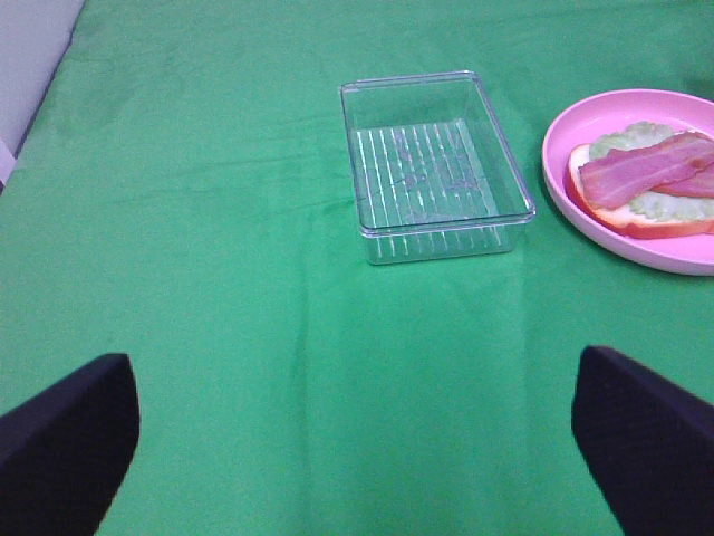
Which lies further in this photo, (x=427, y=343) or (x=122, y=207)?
(x=122, y=207)

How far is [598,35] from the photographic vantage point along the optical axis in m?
0.65

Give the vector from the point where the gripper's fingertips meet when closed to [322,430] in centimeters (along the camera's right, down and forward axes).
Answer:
(-2.1, 9.1, 24.1)

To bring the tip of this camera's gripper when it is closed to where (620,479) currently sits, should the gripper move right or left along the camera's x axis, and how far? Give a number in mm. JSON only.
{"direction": "right", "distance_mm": 50}

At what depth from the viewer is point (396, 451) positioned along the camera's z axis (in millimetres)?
351

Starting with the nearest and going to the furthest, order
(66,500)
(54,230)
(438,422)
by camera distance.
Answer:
(66,500)
(438,422)
(54,230)

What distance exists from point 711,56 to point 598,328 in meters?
0.41

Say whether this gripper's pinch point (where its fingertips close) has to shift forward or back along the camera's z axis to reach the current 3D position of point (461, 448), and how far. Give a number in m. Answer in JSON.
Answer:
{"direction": "forward", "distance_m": 0.231}

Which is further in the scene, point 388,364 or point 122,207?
point 122,207

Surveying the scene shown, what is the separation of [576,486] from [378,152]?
32.4 centimetres

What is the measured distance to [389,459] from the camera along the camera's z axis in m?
0.35

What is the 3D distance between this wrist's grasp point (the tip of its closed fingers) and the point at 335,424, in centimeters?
25.8

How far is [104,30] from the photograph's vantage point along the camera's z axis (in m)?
0.68

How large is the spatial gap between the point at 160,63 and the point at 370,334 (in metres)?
0.43

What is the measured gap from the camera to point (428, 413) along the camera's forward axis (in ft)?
1.20

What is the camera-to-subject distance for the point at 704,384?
1.229 ft

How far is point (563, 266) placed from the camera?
440 mm

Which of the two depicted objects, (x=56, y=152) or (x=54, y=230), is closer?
(x=54, y=230)

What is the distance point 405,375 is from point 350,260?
0.11 m

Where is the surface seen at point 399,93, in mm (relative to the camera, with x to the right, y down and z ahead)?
(43, -144, 528)

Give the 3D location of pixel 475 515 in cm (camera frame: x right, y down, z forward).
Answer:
(7.1, 16.0, 32.7)

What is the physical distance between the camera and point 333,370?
0.39m

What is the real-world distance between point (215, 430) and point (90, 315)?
0.465ft

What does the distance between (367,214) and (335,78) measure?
205 mm

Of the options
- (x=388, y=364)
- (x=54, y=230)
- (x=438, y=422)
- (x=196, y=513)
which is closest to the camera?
(x=196, y=513)

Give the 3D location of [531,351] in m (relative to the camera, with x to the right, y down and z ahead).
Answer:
(0.126, 0.077, 0.394)

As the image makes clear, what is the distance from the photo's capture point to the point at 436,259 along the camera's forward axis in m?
0.45
